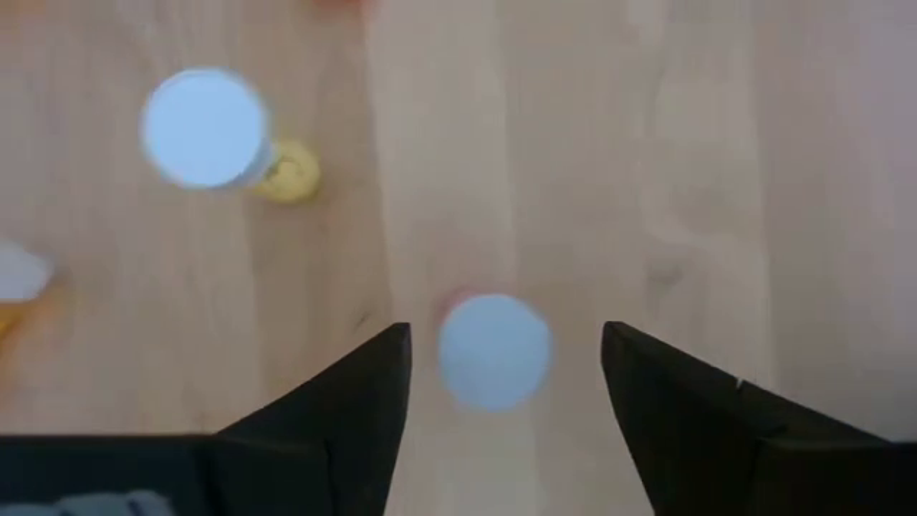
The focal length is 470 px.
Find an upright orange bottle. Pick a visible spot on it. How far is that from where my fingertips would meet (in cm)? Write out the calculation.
Where the fingertips would meet: pixel (506, 339), depth ≈ 10.9 cm
Upright orange bottle: pixel (205, 126), depth ≈ 10.1 cm
Ahead = object depth - fingertip depth = 10.1 - 10.9 = -0.8 cm
Right of the fingertips ≈ -6.6 cm
Down from the fingertips ≈ -4.8 cm
Straight-line distance = √(ahead² + right² + down²) = √((-0.8)² + (-6.6)² + (-4.8)²) = 8.2 cm
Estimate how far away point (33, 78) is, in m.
0.156
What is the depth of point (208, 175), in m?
0.101
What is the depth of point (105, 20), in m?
0.157
